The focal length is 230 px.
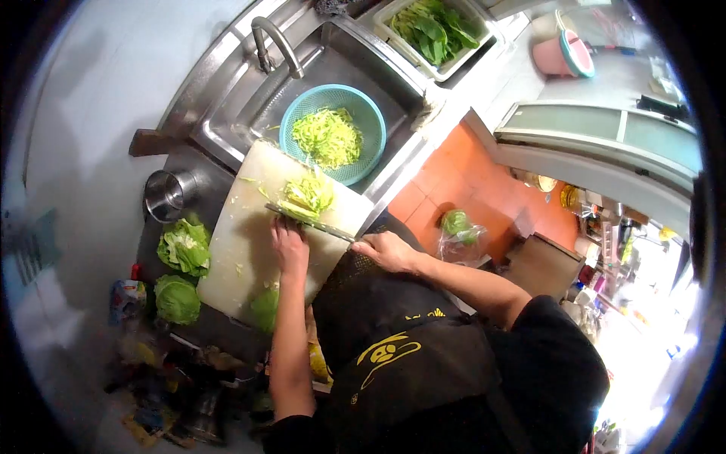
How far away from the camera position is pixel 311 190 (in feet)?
1.716

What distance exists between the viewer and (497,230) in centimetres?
149.7

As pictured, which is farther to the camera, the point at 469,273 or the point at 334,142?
the point at 334,142

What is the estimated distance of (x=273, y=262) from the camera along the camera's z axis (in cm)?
58.2

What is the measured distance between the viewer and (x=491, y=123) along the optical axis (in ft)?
3.721

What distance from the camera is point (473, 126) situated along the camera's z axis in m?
1.213

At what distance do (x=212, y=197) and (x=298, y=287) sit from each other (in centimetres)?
51.4

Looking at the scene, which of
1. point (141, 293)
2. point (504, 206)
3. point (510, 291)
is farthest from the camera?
point (504, 206)

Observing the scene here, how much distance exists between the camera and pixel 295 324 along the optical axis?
0.419 metres

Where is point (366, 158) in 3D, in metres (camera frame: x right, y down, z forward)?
(0.033, -0.216, 0.686)

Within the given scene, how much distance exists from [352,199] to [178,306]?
0.548 meters

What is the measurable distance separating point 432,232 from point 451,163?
0.473m

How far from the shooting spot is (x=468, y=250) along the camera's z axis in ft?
4.765

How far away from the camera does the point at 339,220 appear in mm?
565

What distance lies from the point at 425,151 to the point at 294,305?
492 millimetres

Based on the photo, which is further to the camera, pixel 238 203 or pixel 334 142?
pixel 334 142

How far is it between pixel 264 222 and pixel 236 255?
0.118 metres

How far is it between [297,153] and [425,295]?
1.777ft

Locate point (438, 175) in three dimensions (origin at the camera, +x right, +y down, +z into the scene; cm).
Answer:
(51.8, -34.2, 137.0)

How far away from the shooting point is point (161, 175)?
418 mm

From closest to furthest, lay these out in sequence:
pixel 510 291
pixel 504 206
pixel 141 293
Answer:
pixel 510 291, pixel 141 293, pixel 504 206

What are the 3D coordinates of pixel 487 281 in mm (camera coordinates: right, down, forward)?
(235, 92, 359)

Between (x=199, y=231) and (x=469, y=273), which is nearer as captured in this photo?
(x=469, y=273)
